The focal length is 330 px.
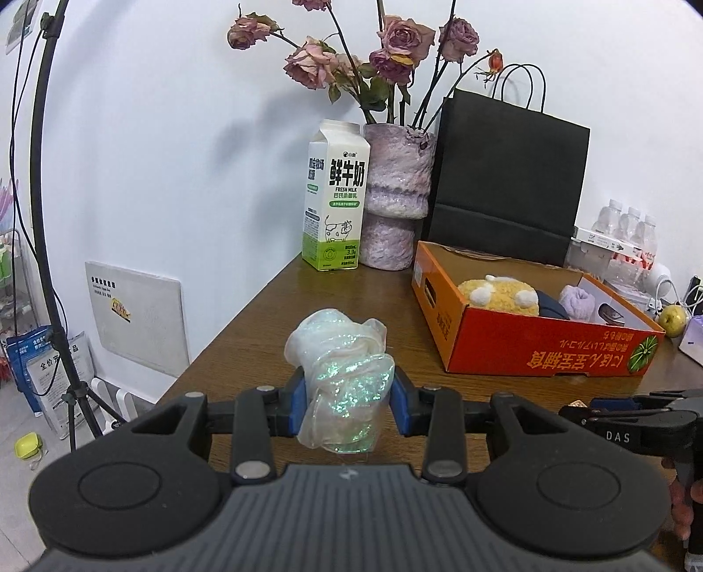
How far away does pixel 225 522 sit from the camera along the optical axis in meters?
0.042

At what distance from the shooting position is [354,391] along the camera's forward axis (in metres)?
0.125

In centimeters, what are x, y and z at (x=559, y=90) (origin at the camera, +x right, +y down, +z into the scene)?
(42.4, -40.8, 46.5)

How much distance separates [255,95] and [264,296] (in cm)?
45.6

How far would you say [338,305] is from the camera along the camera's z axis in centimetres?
40.8

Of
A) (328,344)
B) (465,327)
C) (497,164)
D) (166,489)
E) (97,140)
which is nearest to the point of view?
(166,489)

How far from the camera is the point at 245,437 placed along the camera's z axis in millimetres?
71

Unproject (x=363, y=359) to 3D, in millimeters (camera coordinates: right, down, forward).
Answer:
(5, 27, 134)

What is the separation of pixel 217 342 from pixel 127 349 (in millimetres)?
860

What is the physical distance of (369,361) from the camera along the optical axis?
0.132 meters

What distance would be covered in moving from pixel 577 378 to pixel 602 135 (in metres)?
0.537

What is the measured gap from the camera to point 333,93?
40.9 centimetres

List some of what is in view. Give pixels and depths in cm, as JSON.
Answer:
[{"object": "yellow plush toy", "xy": [501, 295], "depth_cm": 31.8}, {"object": "milk carton", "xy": [336, 198], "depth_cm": 47.1}, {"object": "purple vase", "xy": [398, 198], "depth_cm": 49.1}, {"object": "wooden table", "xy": [352, 299], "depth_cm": 42.8}, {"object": "red cardboard box", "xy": [527, 348], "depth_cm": 28.2}, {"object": "black paper bag", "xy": [510, 185], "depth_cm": 46.7}]

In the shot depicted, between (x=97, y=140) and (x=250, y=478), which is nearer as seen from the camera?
(x=250, y=478)

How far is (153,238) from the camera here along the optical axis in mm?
736

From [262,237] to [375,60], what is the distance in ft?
1.453

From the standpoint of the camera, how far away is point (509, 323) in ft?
0.884

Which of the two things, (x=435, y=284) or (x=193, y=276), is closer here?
(x=435, y=284)
